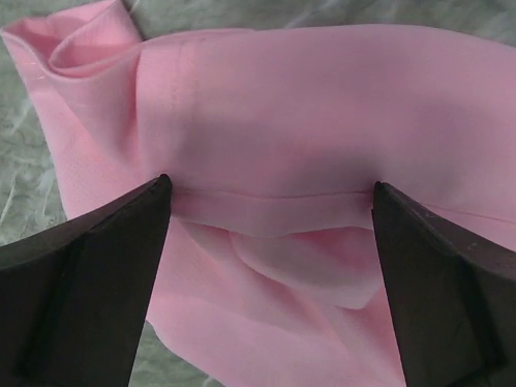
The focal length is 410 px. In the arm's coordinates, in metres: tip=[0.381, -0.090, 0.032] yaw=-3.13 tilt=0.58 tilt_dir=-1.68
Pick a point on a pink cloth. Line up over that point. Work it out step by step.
Pink cloth: at (273, 128)
Going straight down, the gripper lands at: (271, 189)
Gap right in the image ≈ 0.001 m
Gap up in the image ≈ 0.022 m
Image right, in the arm's axes = (cos(yaw), sin(yaw)) = (cos(-3.13), sin(-3.13)) = (-1.000, -0.012)
Image up, in the arm's axes = (-sin(yaw), cos(yaw)) = (0.012, -1.000)
Move = gap right × image right + gap up × image up = 0.001 × (-1.000, -0.012) + 0.022 × (0.012, -1.000) = (-0.001, -0.022) m
New position = tip + move = (0.381, -0.090) + (-0.001, -0.022) = (0.380, -0.112) m
Length of the move = √((-0.001)² + (-0.022)²) = 0.022 m
Lined up already (within 0.02 m)? 0.022 ≥ 0.02, so no
